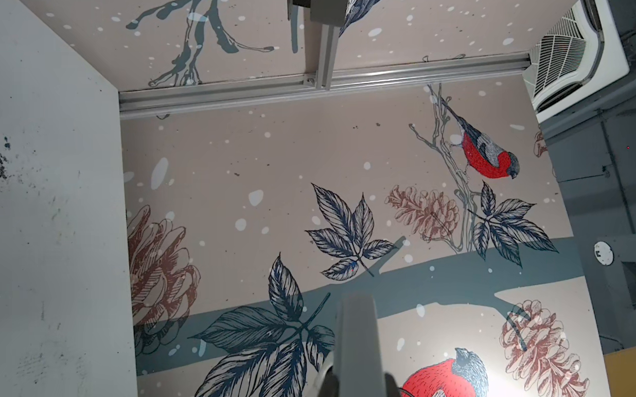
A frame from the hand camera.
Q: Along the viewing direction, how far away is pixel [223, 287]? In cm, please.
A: 73.3 cm.
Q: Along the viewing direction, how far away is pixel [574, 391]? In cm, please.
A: 70.7 cm.
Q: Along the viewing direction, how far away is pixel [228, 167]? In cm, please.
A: 77.1 cm.
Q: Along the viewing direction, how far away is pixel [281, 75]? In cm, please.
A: 78.0 cm.
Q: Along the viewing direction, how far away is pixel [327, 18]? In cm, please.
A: 35.4 cm.
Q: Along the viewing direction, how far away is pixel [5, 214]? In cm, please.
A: 41.7 cm.
